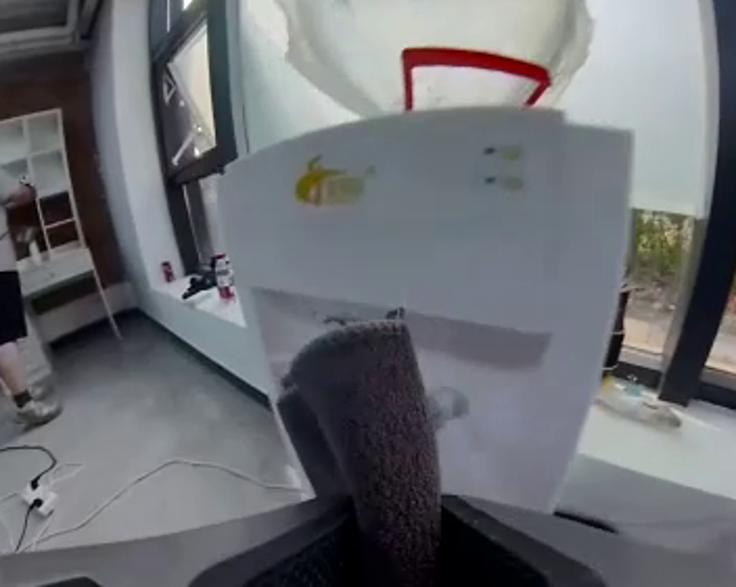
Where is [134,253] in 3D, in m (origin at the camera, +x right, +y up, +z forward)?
(-1.738, 0.345, 2.150)

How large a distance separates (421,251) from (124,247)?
10.009 feet

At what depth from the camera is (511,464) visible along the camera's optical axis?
0.619 feet

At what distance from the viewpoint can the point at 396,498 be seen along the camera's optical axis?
8.1 cm

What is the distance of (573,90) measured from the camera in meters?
0.57

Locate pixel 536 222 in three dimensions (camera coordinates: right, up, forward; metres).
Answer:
(0.073, 0.034, 0.130)

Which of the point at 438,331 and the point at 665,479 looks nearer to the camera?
the point at 438,331

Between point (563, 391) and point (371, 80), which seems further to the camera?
point (371, 80)

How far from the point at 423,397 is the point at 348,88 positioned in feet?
0.84

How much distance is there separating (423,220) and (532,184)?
0.06 metres

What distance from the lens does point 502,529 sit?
0.213 ft

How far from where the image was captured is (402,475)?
0.272 ft

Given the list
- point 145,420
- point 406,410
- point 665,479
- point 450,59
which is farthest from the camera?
point 145,420

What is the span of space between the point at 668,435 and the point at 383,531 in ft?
2.34

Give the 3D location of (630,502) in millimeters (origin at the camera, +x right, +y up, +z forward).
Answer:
(485, -373, 388)

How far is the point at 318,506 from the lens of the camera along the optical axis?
0.268 ft

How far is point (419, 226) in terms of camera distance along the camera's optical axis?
0.16m

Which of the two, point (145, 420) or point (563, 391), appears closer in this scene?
point (563, 391)

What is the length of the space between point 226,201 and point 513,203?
0.23 m

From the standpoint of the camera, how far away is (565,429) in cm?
15.4

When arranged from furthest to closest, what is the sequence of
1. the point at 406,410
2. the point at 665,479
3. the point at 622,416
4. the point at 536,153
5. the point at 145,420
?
the point at 145,420 > the point at 622,416 > the point at 665,479 > the point at 536,153 > the point at 406,410

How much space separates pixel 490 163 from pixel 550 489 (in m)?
0.21

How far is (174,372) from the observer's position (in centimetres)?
164.7
